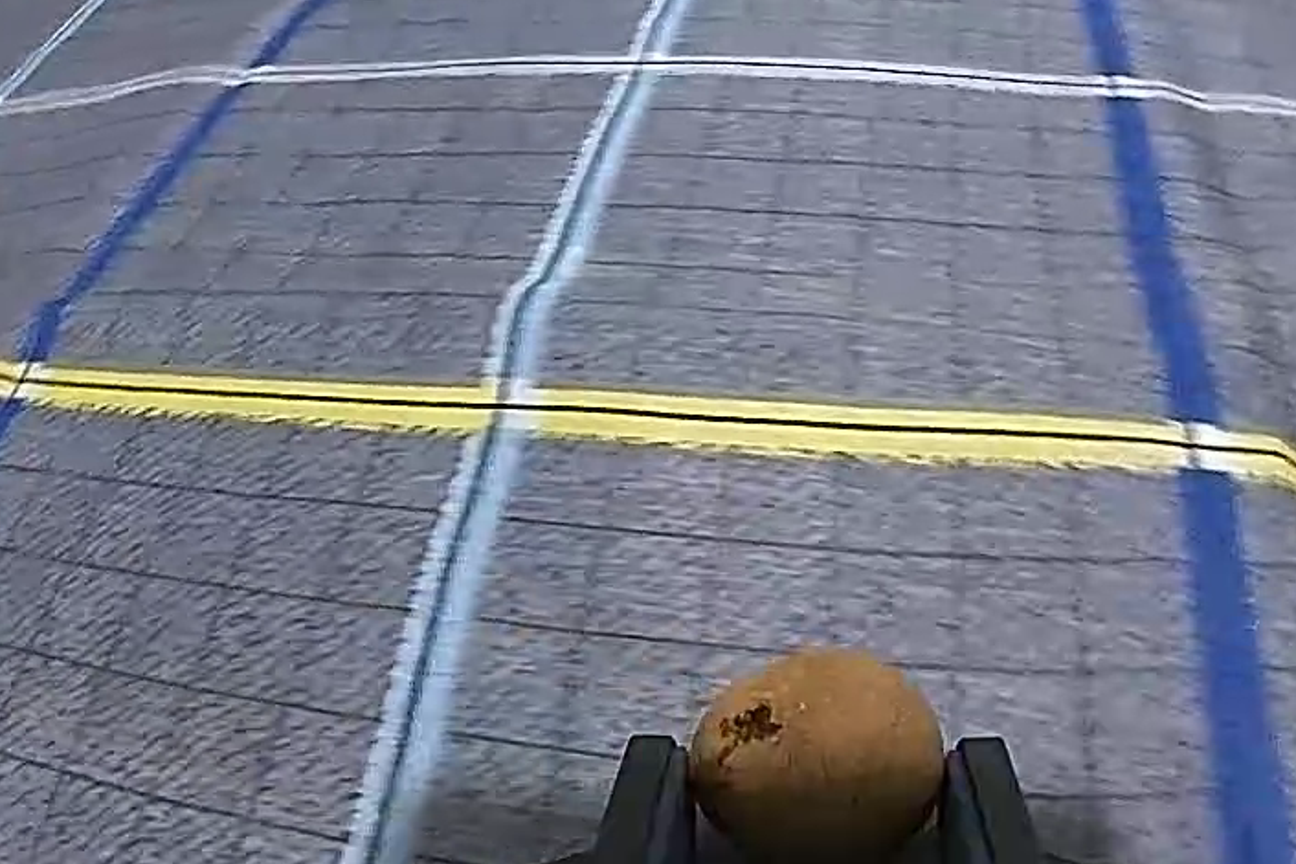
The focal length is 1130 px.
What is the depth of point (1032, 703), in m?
0.137
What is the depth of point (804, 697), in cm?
11.3
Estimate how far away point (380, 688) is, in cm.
13.9
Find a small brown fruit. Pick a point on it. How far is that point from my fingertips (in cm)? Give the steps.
Where the fingertips would meet: at (817, 792), depth ≈ 12.9 cm
Small brown fruit: at (814, 773), depth ≈ 11.0 cm
Ahead = object depth − fingertip depth = 11.0 − 12.9 = -1.9 cm
Right of the fingertips ≈ -0.1 cm
Down from the fingertips ≈ -0.7 cm
Straight-line distance = √(ahead² + right² + down²) = √((-1.9)² + (-0.1)² + (-0.7)²) = 2.0 cm
